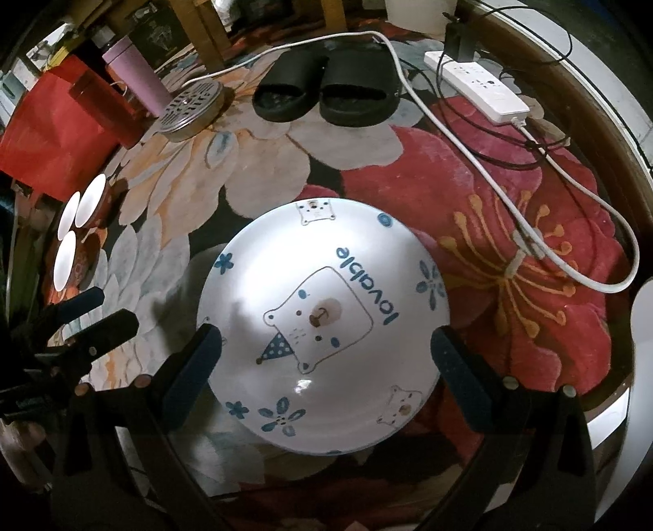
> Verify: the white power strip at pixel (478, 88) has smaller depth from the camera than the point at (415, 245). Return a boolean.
false
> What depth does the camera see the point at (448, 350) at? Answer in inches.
3.5 inches
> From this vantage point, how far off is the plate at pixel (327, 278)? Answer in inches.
7.7 inches
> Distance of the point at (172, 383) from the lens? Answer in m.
0.064 metres
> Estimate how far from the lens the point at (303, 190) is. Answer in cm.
26.2 centimetres
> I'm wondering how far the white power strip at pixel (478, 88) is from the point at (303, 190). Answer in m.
0.298 metres
